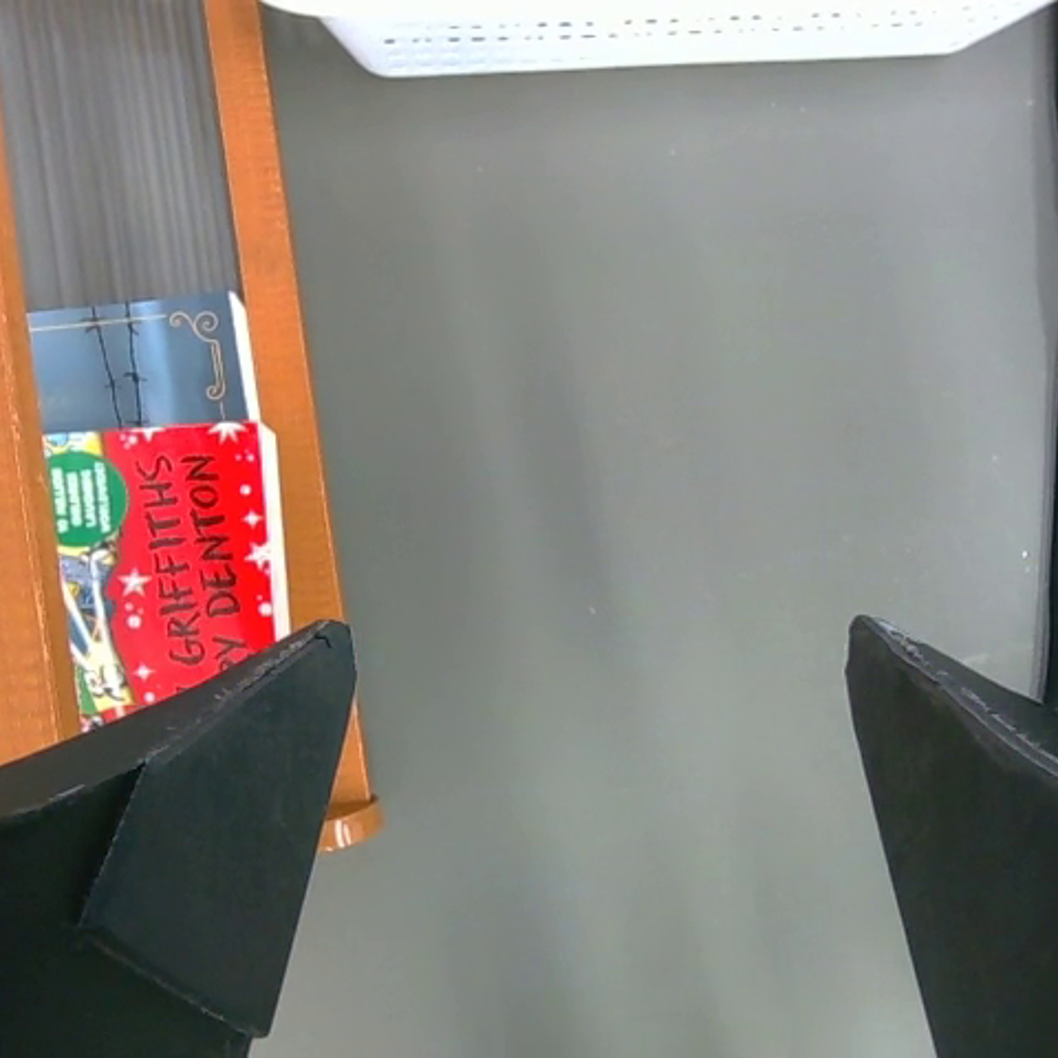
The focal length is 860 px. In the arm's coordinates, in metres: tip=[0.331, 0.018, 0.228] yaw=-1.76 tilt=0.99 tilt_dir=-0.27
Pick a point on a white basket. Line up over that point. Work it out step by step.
White basket: at (400, 38)
Going straight down, the gripper lands at: (541, 634)
Offset right in the picture ≈ -0.056 m
Offset up in the picture ≈ 0.219 m
Picture right, in the arm's axes = (cos(yaw), sin(yaw)) = (cos(-1.76), sin(-1.76)) = (-0.188, -0.982)
Picture up, in the arm's axes = (-sin(yaw), cos(yaw)) = (0.982, -0.188)
Move = offset right × picture right + offset up × picture up = -0.056 × (-0.188, -0.982) + 0.219 × (0.982, -0.188) = (0.226, 0.014) m
New position = tip + move = (0.331, 0.018) + (0.226, 0.014) = (0.557, 0.032) m
Distance to move = √(0.226² + 0.014²) = 0.226 m
Already lined up (within 0.02 m)? 0.226 ≥ 0.02, so no
